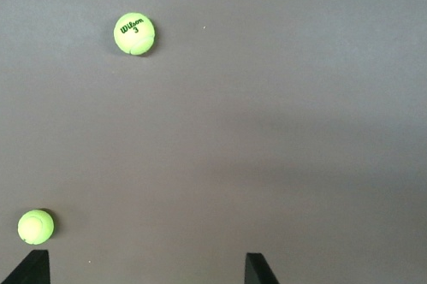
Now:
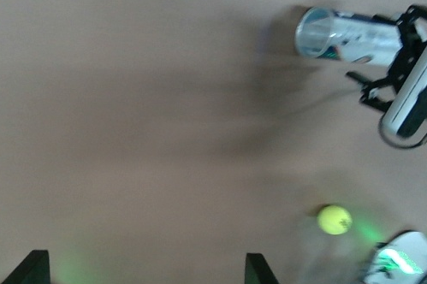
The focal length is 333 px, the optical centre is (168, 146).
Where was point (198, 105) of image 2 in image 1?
[308, 157]
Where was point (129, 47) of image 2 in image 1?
[251, 107]
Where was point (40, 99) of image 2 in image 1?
[182, 145]
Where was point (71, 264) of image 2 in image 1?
out of view
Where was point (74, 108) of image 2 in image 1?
[206, 153]
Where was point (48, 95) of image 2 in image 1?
[188, 142]
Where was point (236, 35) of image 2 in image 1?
[342, 98]
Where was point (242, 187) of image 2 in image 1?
[357, 245]
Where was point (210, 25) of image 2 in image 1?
[317, 90]
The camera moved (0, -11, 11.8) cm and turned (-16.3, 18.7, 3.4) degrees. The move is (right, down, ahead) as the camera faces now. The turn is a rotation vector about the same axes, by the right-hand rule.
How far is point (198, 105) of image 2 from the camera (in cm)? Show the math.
In image 1: (308, 157)
Lens distortion: small
With the camera's turn undone = (308, 157) rotated by (16.3, -18.7, -3.4) degrees = (191, 58)
Disparity in y = 58 - 105 = -47 px
Pixels from centre = 58 - 146 = -88 px
Depth = (focal length × move down - pixels from centre × move ahead) / disparity = (333 × (-11) - (-88) × 11.8) / (-47) = (-3663 - (-1038.4)) / (-47) = -2624.6 / (-47) = 55.8 cm
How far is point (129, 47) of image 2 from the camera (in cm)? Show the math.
In image 1: (251, 107)
Lens distortion: small
With the camera's turn undone = (251, 107) rotated by (16.3, -18.7, -3.4) degrees = (136, 5)
Disparity in y = 5 - 47 = -42 px
Pixels from centre = 5 - 146 = -141 px
Depth = (focal length × move down - pixels from centre × move ahead) / disparity = (333 × (-11) - (-141) × 11.8) / (-42) = (-3663 - (-1663.8)) / (-42) = -1999.2 / (-42) = 47.6 cm
